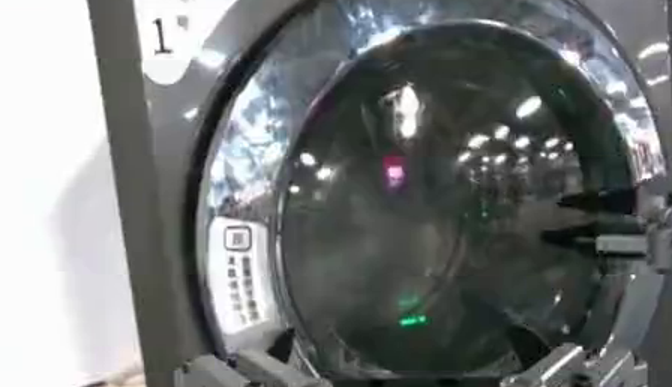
**Kindly provide the distance between the spot at (245, 252) and the door at (428, 194). Give it in inches. Roughly is fine. Answer in JSON.**
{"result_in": 8}

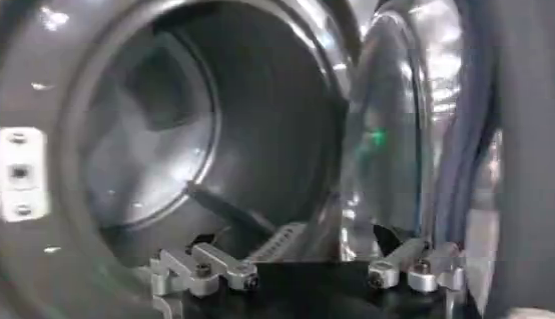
**Kindly provide the distance between the spot at (44, 43) and the spot at (43, 7). Give it in inches. Roughly is fine. Answer in JSON.**
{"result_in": 1}

